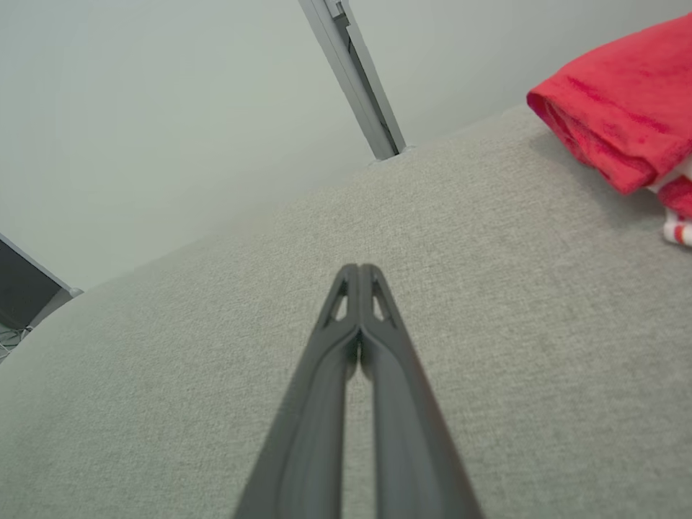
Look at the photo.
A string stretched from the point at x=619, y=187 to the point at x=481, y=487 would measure 143 mm.
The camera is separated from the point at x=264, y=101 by 634 mm.
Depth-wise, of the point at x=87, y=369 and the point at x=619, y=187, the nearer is the point at x=619, y=187.
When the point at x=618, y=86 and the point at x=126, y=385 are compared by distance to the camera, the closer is the point at x=618, y=86.
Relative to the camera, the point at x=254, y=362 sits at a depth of 223 mm.
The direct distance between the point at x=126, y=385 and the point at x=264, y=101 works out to 523 mm.
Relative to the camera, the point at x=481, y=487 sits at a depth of 124 mm.
